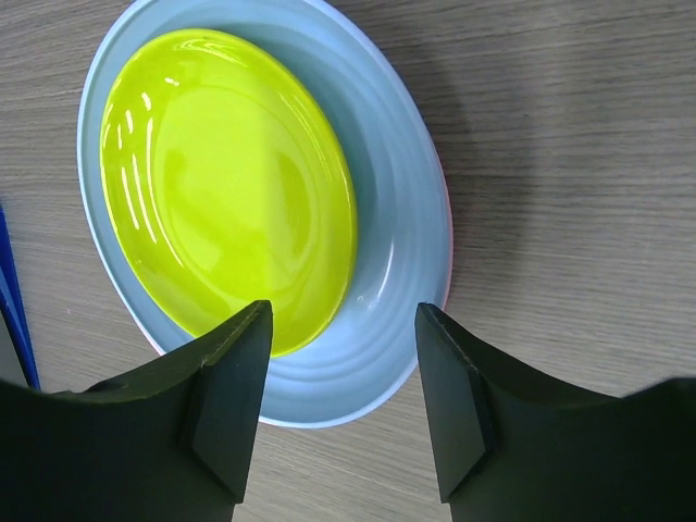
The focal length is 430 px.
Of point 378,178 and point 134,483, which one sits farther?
point 378,178

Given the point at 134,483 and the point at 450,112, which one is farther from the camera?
the point at 450,112

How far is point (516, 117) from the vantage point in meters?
0.16

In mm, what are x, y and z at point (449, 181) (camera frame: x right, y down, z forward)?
(41, -33, 176)

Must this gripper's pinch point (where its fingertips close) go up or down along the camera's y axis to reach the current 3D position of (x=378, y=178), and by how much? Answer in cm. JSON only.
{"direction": "up", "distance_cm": 5.0}

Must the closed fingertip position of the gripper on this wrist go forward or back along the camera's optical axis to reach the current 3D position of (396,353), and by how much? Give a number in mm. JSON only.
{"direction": "forward", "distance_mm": 26}

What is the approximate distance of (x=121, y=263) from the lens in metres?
0.24

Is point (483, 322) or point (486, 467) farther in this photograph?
point (483, 322)

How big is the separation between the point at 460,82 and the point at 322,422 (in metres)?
0.16

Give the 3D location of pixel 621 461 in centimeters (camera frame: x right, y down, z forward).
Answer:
(2.8, 2.1, 4.3)

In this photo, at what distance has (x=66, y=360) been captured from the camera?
34.5cm

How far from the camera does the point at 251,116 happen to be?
18.0cm

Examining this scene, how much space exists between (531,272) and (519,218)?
0.074 feet

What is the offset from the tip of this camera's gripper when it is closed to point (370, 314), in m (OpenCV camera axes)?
(0.012, 0.006, 0.041)

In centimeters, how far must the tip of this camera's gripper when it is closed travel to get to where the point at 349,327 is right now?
5.3

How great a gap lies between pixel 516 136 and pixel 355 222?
0.07m

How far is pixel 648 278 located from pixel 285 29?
0.16m

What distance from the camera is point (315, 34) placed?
15.2 cm

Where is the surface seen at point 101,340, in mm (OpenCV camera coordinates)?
(-186, 60, 316)

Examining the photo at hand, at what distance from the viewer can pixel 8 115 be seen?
0.29 metres

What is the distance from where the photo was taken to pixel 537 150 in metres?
0.16

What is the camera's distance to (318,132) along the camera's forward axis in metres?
0.16

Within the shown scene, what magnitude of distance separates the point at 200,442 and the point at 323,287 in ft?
0.35

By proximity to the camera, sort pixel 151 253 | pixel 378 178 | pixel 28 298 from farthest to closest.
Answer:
pixel 28 298 → pixel 151 253 → pixel 378 178

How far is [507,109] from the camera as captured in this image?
160mm

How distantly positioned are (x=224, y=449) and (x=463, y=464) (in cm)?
5.3

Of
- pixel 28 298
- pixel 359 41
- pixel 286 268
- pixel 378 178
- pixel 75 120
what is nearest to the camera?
pixel 359 41
